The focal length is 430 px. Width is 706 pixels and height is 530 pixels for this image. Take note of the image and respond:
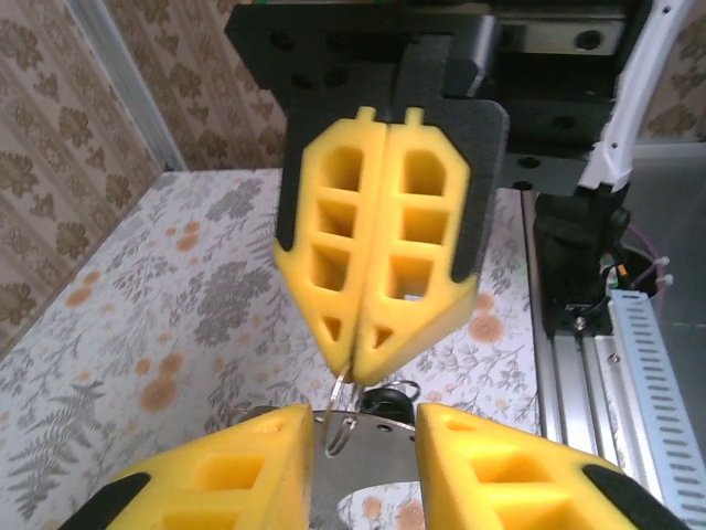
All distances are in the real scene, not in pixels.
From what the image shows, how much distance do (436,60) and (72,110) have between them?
33.30 inches

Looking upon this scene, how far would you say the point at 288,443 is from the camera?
0.072 m

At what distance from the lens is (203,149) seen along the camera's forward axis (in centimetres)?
92.8

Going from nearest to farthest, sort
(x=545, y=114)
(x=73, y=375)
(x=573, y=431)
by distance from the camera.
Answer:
(x=545, y=114), (x=573, y=431), (x=73, y=375)

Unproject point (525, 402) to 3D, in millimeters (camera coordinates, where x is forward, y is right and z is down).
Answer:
(439, 173, 140)

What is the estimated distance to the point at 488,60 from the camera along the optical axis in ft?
0.312

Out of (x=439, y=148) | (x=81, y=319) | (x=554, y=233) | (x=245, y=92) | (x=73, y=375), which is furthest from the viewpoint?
(x=245, y=92)

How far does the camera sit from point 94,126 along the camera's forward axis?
0.777 metres

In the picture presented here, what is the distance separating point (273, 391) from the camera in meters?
0.495

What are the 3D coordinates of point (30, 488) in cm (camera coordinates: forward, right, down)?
(45.8, -35.1, 23.9)

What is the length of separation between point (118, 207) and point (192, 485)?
2.971 ft

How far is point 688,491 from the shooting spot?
1.187ft

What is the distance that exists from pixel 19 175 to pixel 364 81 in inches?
29.99

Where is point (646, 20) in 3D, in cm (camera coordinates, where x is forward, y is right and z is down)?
(9.6, 6.6, -5.5)

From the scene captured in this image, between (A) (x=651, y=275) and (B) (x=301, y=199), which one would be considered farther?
(A) (x=651, y=275)

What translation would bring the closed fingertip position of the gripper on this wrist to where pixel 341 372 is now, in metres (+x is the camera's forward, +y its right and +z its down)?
(0.011, -0.006, -0.008)

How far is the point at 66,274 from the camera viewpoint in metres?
0.735

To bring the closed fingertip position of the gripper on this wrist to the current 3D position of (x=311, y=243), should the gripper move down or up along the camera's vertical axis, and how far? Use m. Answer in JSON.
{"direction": "up", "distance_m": 0.040}

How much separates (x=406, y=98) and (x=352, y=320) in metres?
0.053

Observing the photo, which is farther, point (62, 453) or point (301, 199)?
point (62, 453)

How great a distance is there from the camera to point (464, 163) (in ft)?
0.310

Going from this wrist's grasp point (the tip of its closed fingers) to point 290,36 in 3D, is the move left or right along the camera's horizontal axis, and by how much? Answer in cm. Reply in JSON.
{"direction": "left", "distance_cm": 1.9}

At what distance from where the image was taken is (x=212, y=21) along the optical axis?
0.721 meters

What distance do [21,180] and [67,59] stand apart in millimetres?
230

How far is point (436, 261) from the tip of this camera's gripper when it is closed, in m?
0.039

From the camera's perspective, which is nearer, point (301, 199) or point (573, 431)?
point (301, 199)

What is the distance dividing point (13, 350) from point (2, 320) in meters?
0.061
